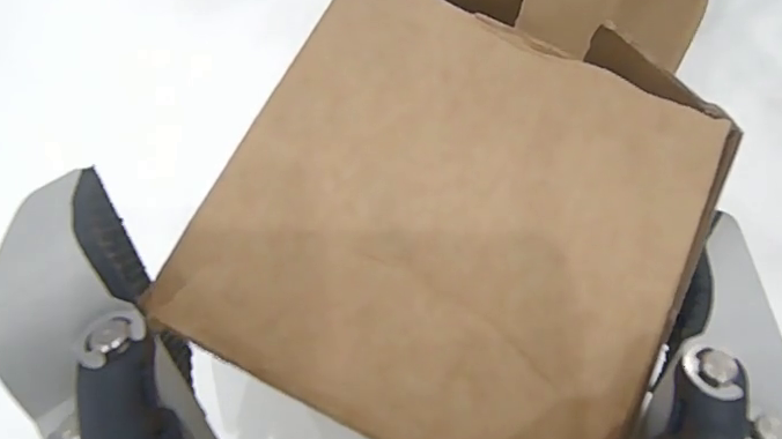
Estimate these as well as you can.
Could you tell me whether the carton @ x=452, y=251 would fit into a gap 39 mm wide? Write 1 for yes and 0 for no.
0
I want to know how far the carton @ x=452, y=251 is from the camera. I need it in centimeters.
Approx. 9.4 cm.
